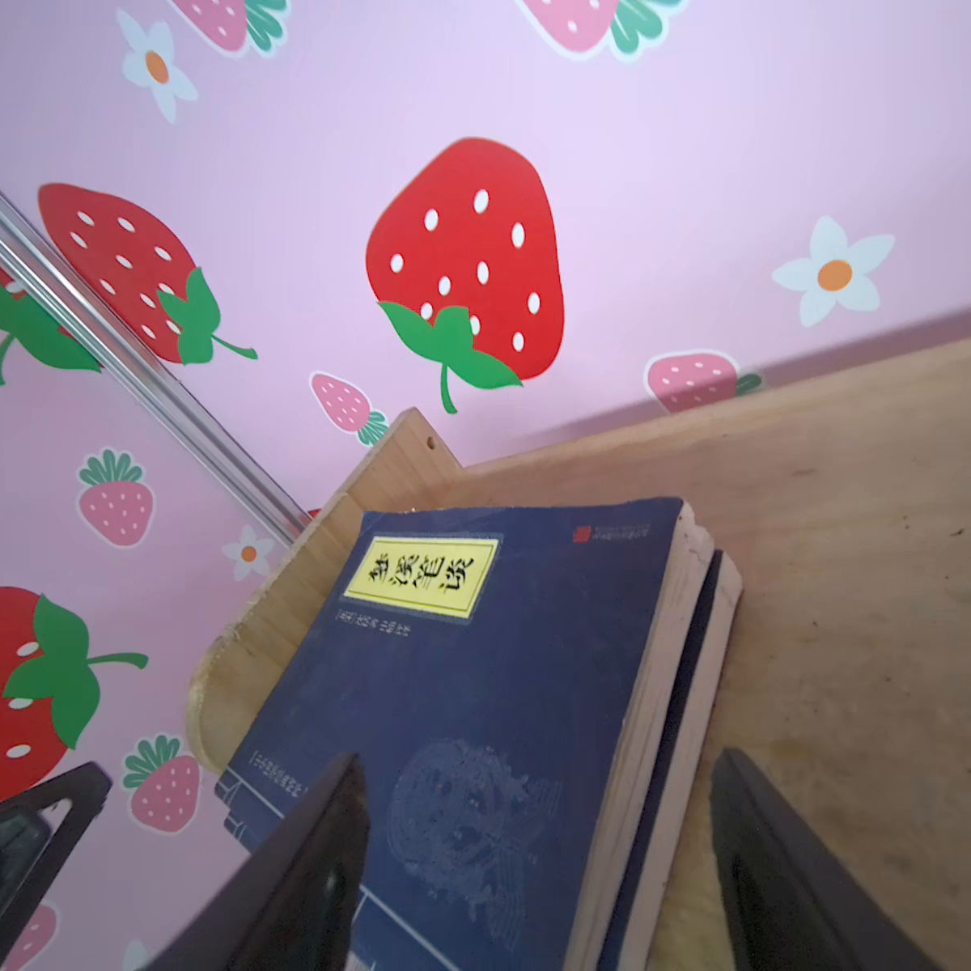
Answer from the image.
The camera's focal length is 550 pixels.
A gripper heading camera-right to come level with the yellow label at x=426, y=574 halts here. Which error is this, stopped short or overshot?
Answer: overshot
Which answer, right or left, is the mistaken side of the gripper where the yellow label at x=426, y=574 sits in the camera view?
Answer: right
